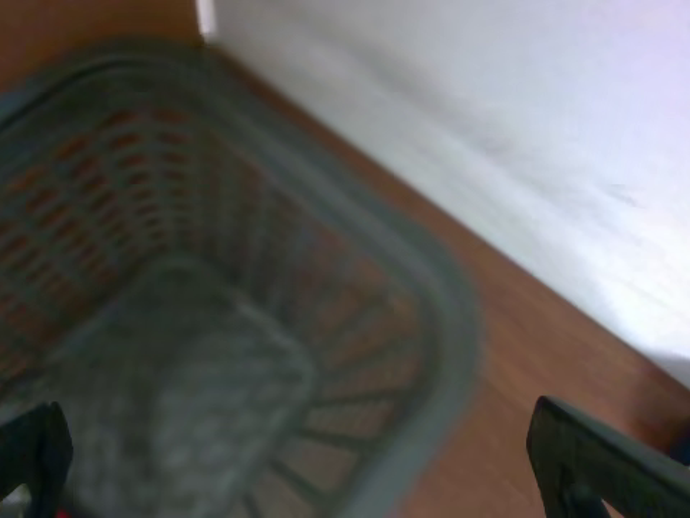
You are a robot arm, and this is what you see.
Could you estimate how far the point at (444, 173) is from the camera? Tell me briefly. Somewhere near 586 mm.
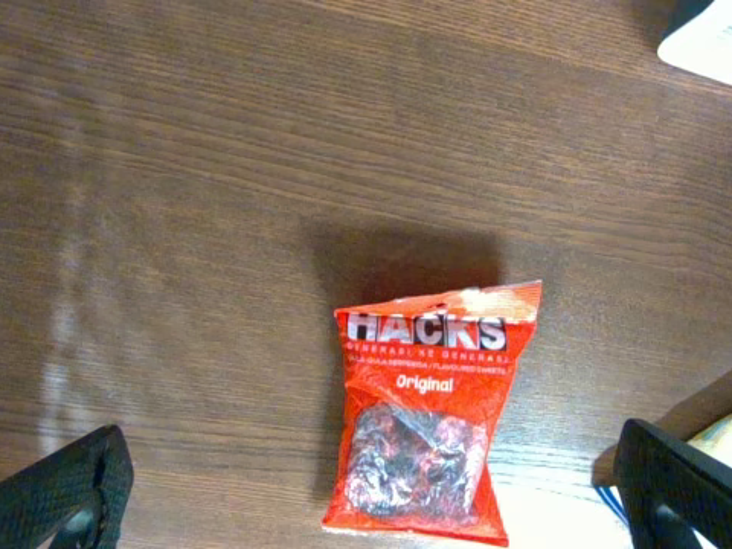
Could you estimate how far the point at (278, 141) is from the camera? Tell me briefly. Somewhere near 281 mm.
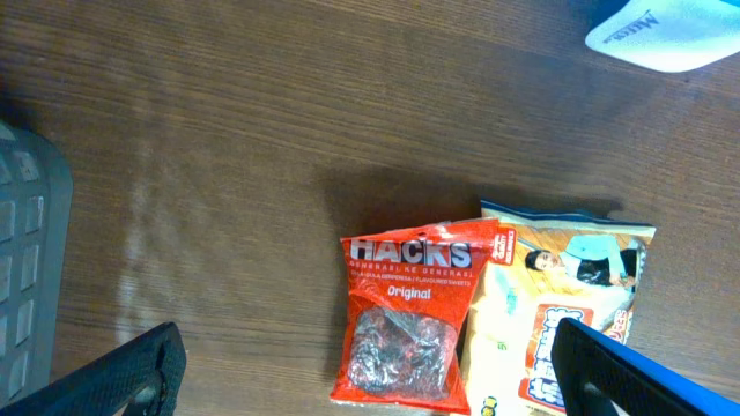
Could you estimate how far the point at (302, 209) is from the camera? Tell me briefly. Somewhere near 291 mm.
